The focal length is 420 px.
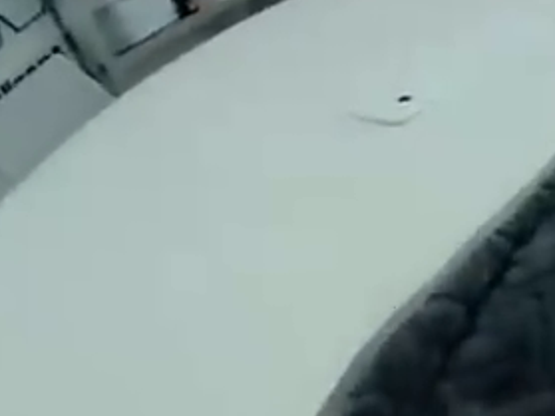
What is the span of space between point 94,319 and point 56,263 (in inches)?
5.03

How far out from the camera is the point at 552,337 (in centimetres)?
11.5

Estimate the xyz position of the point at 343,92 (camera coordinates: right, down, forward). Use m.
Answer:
(0.054, -0.104, 0.361)

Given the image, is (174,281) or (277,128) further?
(277,128)

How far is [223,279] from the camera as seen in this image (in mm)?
232

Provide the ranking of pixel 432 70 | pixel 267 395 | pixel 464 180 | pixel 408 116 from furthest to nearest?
1. pixel 432 70
2. pixel 408 116
3. pixel 464 180
4. pixel 267 395

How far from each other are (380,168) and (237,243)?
0.322 ft

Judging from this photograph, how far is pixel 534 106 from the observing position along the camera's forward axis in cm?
25.0

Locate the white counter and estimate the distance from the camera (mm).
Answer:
(225, 249), 252 mm

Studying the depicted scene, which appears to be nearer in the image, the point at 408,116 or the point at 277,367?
the point at 277,367

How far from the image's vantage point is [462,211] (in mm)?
200

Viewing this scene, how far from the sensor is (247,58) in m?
0.575

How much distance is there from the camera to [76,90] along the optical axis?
1.367 metres

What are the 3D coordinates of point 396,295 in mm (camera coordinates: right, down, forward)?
(53, 38, 177)

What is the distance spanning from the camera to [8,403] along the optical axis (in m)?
0.243

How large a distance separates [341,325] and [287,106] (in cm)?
25.1

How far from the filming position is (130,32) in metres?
1.837

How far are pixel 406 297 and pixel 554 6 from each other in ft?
1.599
